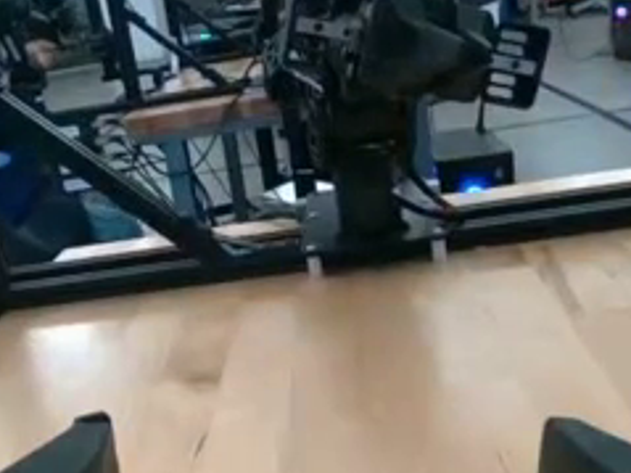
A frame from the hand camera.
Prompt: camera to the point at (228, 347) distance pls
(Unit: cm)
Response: Roughly 62 cm.

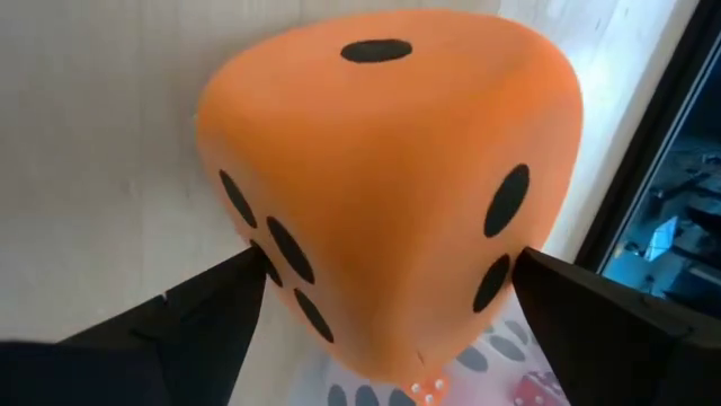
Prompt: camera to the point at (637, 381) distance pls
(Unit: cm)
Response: Roughly 7 cm.

